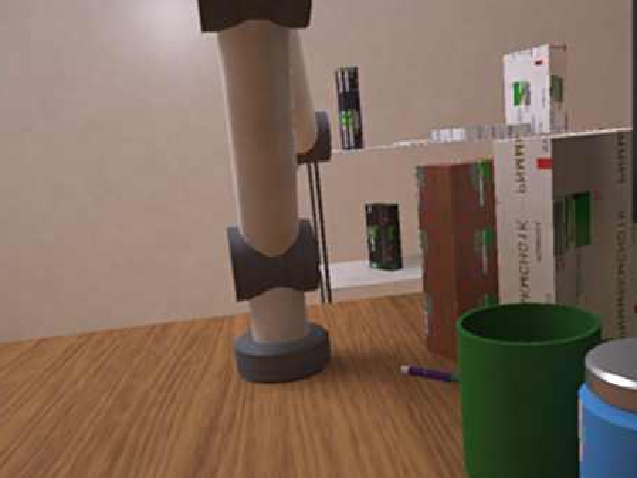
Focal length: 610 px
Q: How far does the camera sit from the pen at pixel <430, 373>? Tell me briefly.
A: 548 millimetres or so.
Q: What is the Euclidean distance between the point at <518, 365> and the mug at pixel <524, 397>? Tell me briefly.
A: About 20 millimetres, straight-line.
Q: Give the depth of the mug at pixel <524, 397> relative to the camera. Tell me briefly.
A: Its depth is about 338 millimetres.
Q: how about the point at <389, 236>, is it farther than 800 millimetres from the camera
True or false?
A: true
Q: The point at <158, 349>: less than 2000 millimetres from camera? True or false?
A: true
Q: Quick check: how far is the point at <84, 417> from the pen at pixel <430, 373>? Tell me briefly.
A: My estimate is 315 millimetres.
